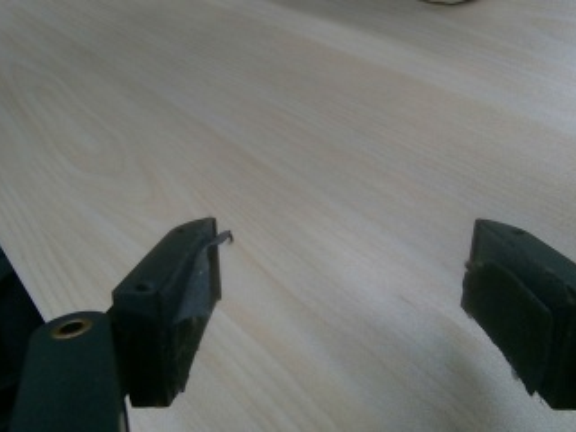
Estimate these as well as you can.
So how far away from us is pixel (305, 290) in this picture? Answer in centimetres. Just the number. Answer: 14.3
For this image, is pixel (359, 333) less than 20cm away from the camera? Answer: Yes.
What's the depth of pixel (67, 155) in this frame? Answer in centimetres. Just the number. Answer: 21.8
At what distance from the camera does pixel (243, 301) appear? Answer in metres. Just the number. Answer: 0.147
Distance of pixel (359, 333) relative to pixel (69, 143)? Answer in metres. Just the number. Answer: 0.191
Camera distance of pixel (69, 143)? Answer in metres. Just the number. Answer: 0.224
